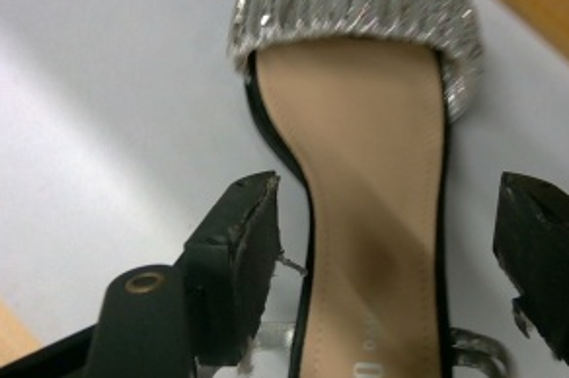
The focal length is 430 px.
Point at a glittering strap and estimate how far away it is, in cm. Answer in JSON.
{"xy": [320, 4], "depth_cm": 14.9}
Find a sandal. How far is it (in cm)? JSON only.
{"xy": [355, 51], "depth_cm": 18.1}
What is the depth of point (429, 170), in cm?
16.6
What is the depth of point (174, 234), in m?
0.181
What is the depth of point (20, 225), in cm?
18.0
